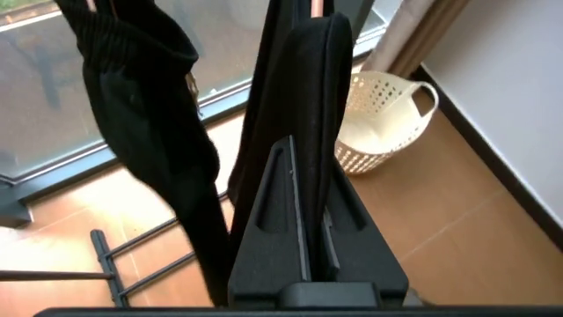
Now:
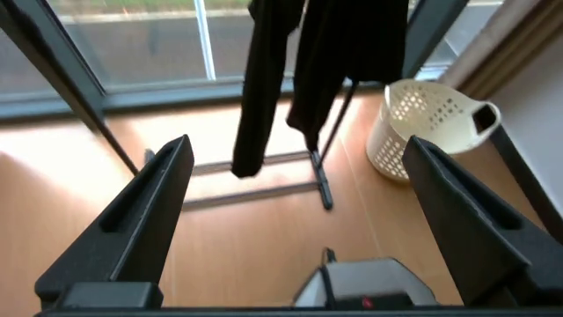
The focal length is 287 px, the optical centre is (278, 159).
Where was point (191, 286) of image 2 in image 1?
out of view
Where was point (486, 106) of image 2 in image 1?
[422, 86]
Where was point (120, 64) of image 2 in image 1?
[18, 148]
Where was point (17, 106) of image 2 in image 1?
out of view
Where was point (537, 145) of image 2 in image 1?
[475, 100]
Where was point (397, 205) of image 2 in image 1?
[363, 201]
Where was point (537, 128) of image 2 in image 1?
[471, 84]
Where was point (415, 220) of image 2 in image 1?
[383, 211]
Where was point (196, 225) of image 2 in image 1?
[172, 295]
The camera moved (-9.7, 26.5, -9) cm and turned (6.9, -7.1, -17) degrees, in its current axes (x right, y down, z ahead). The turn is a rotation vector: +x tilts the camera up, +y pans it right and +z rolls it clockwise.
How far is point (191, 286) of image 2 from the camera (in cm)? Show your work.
Match in image 1: out of view, so can't triangulate
Estimated depth ~ 106.8 cm
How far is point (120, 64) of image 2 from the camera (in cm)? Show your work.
Match in image 1: (18, 148)
Lens distortion: small
Without the rotation = (18, 148) rotated by (-6.9, 7.1, 17) degrees = (86, 119)
Disparity in y = 119 - 64 = 55 px
Pixels from centre = 119 - 159 = -40 px
Depth = (focal length * move down - pixels from centre * move ahead) / disparity = (287 * 26.5 - (-40) * (-9)) / 55 = (7605.5 - 360) / 55 = 7245.5 / 55 = 131.7 cm
